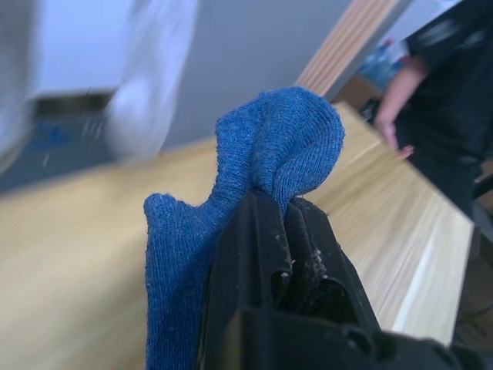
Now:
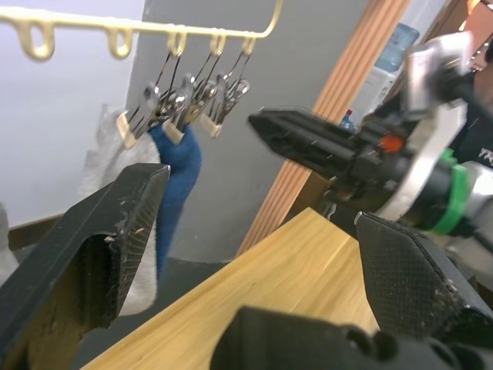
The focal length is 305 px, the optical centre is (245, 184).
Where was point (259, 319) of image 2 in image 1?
on the gripper
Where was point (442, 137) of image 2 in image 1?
out of view
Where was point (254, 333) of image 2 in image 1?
on the gripper
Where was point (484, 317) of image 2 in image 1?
on the gripper
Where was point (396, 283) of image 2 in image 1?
on the gripper
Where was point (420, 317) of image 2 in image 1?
on the gripper
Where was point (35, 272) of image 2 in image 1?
on the gripper
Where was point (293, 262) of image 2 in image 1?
hidden
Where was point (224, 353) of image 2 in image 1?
on the gripper
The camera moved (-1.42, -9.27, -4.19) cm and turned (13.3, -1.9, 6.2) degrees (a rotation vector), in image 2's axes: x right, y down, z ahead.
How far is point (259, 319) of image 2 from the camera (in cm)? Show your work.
Match in image 1: it moves with the camera, so can't triangulate
Estimated depth ~ 5.3 cm
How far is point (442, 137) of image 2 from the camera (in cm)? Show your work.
Match in image 1: out of view, so can't triangulate
Estimated depth ~ 16.7 cm
